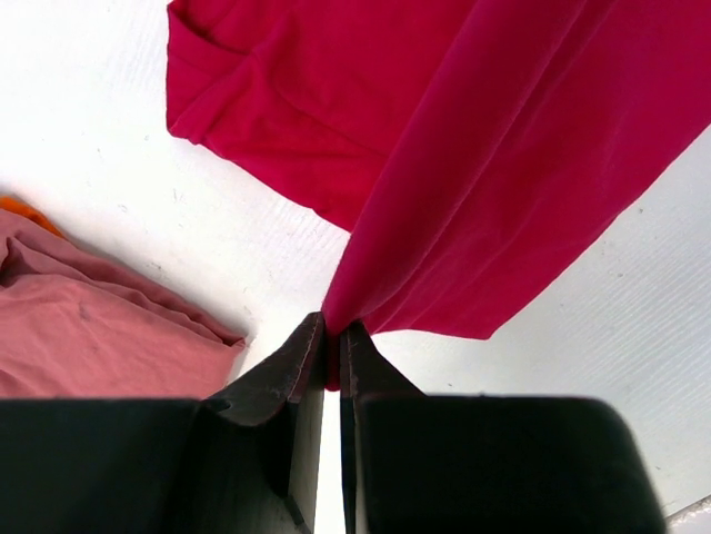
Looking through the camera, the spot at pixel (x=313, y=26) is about 228 millimetres away.
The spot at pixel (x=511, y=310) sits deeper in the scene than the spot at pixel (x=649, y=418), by 229 millimetres.
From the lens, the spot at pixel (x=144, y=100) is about 268 millimetres away.
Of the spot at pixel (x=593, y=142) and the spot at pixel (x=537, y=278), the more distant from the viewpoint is the spot at pixel (x=537, y=278).
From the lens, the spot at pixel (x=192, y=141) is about 266 millimetres away.
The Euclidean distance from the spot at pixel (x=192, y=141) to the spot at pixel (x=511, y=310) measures 221 millimetres.
